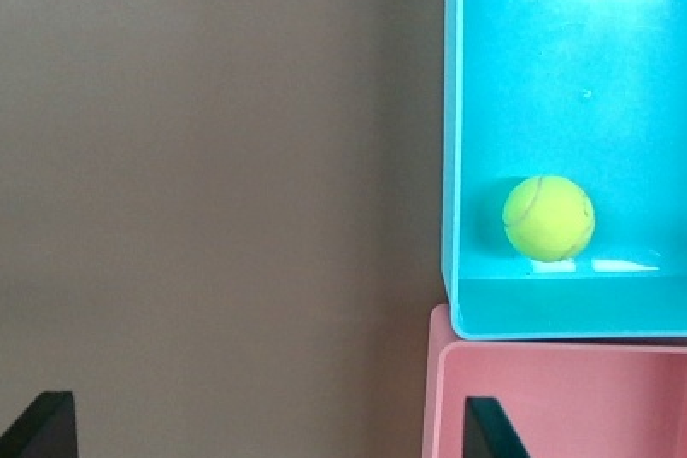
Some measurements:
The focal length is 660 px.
If I pad the canvas so the ball ends up centred, which side needs the extra padding, left or right?

right

If the ball were knocked straight sideways toward the farther of the photo's left and right edges, which edge would it head for, left or right?

left

